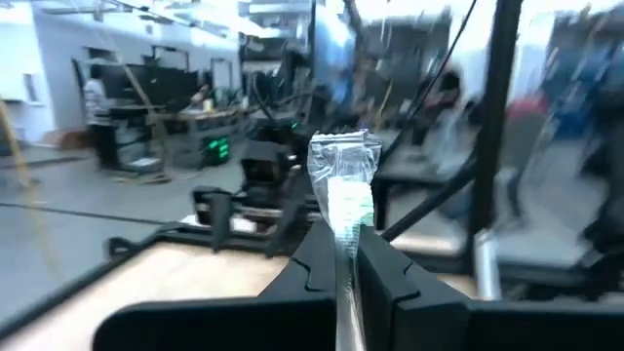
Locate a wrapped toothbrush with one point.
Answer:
(343, 190)

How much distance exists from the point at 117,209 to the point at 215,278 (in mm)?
3206

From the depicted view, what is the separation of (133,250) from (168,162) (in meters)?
4.45

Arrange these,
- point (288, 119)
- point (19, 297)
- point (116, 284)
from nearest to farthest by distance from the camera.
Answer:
point (288, 119) < point (116, 284) < point (19, 297)

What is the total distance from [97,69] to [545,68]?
586.7 centimetres

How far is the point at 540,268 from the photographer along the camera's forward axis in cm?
65.3

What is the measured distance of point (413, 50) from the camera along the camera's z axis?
3.94 m

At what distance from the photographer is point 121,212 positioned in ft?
10.38

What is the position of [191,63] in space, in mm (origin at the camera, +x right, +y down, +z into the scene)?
(-2048, -1912, 5223)

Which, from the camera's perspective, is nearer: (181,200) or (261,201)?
(261,201)

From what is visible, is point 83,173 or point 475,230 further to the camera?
point 83,173

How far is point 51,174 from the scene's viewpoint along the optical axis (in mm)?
4378

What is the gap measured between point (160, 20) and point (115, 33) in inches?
29.03

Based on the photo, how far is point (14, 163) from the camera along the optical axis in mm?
4401

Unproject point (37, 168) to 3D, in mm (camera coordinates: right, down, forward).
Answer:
(-4067, -156, 4580)

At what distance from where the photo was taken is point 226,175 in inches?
182.39

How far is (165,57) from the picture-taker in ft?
16.67

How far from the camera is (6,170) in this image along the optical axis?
13.923ft
